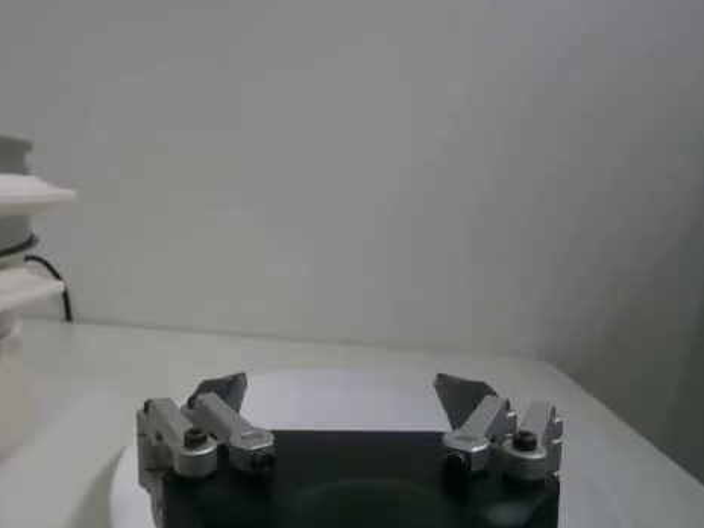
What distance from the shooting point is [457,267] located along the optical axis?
0.635 metres

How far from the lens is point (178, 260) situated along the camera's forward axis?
618mm

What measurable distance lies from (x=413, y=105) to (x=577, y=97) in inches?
7.60

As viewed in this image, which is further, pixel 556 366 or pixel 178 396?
pixel 556 366

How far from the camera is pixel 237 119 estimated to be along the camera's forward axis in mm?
594

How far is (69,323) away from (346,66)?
478mm

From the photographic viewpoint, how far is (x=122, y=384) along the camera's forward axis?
1.532ft

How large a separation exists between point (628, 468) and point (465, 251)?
11.57 inches

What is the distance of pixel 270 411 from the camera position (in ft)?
1.384

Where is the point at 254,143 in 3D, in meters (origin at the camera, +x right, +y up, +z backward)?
(-0.120, 0.147, -0.600)

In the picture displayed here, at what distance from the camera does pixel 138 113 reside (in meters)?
0.589

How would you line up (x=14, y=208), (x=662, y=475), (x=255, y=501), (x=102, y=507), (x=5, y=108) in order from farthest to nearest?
(x=5, y=108)
(x=662, y=475)
(x=102, y=507)
(x=14, y=208)
(x=255, y=501)

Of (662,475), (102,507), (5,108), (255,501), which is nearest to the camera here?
(255,501)

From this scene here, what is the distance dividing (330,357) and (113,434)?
27.3cm

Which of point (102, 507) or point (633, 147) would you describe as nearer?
point (102, 507)

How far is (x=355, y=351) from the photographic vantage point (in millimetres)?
624

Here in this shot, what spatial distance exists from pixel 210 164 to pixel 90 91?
16.9 centimetres

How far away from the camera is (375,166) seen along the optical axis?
0.608 meters

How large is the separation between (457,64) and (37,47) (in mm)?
504

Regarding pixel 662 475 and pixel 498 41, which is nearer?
pixel 662 475

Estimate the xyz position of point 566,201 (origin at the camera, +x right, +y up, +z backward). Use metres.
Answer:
(0.262, 0.077, -0.625)

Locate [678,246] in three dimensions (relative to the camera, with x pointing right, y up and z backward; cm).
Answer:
(40.6, 2.2, -64.2)

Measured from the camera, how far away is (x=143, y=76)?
1.914 feet
